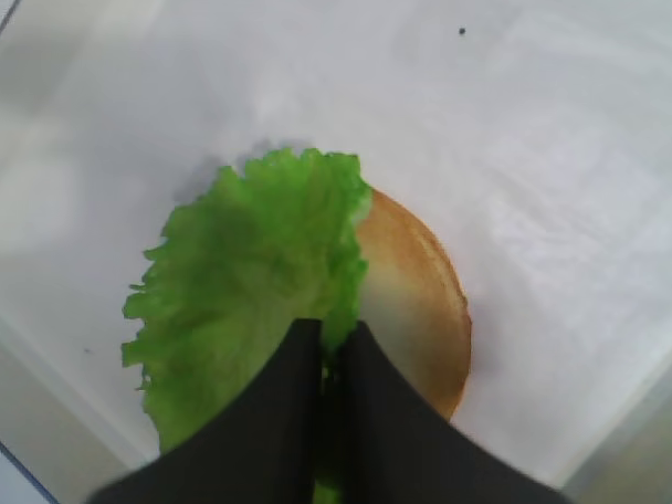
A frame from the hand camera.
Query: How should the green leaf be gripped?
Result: Pinch it gently, because it is thin and could tear or get crushed.
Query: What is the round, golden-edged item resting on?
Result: It is resting on a white, paper-like surface.
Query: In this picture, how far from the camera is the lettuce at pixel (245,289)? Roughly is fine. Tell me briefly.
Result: Maybe 0.16 m.
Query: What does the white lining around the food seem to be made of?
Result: It seems to be made of paper.
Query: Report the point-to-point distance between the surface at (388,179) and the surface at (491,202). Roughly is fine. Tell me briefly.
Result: Best guess: 0.03 m.
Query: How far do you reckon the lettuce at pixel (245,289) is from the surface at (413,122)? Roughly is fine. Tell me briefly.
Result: Roughly 0.08 m.
